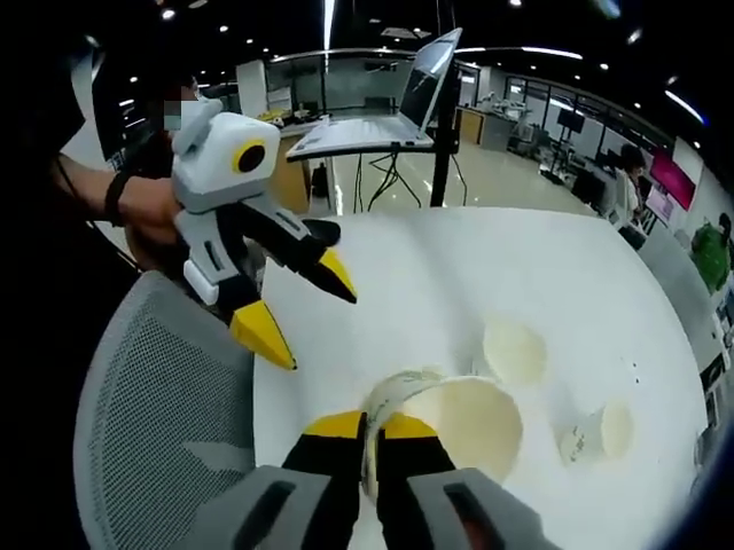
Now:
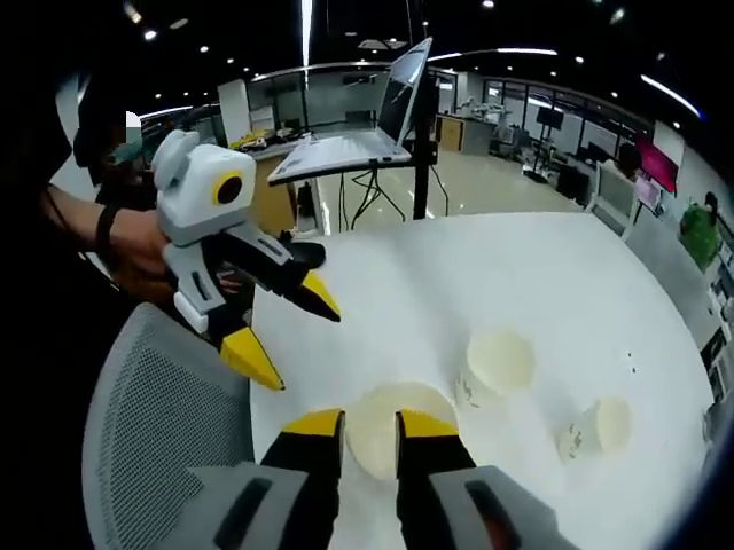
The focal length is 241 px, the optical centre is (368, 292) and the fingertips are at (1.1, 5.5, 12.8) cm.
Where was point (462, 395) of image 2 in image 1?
[472, 386]
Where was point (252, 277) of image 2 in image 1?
[267, 251]
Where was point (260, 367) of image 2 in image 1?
[272, 343]
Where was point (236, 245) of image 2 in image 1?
[253, 217]
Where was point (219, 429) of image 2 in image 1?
[219, 404]
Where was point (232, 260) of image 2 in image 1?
[247, 232]
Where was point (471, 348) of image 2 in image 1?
[486, 339]
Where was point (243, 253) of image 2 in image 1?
[260, 226]
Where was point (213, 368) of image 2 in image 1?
[219, 342]
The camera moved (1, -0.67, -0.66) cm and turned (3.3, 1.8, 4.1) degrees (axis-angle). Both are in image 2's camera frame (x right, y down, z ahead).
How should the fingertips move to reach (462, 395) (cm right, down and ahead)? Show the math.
Same point in image 1: (472, 386)
Lens distortion: too large to triangulate
Estimated depth ≈ 23.3 cm
Right of the camera ≈ 10.4 cm
Down from the camera ≈ 11.4 cm
Offset = (right, down, depth) - fingertips = (10.4, 11.4, 23.3) - (1.1, 5.5, 12.8) = (9.3, 5.9, 10.5) cm
Between the fingers? no
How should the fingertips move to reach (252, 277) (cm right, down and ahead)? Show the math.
Same point in image 1: (267, 251)
Lens distortion: small
Without the rotation = (267, 251) rotated by (-3.3, -1.8, -4.1) degrees = (257, 272)
Shift in x = 257 - 252 = 5 px, too small to triangulate
Estimated depth ≈ 20.1 cm
Right of the camera ≈ -10.5 cm
Down from the camera ≈ -1.3 cm
Offset = (right, down, depth) - fingertips = (-10.5, -1.3, 20.1) - (1.1, 5.5, 12.8) = (-11.6, -6.8, 7.3) cm
Between the fingers? no
